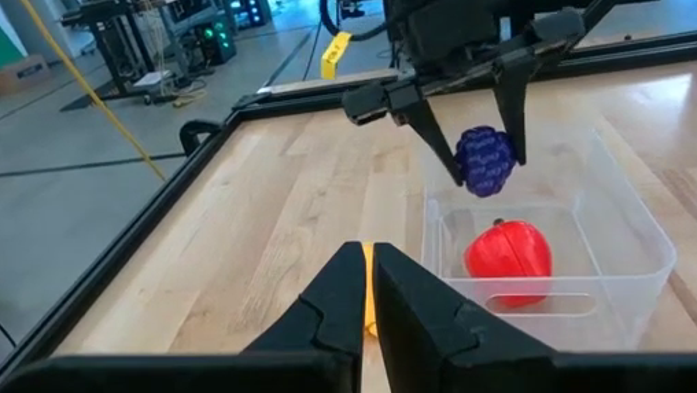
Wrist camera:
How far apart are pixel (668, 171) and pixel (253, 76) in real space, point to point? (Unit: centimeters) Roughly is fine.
423
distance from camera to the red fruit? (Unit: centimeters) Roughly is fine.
30
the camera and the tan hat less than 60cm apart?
No tan hat in this image.
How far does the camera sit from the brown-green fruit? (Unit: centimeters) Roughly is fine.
Can't see any brown-green fruit.
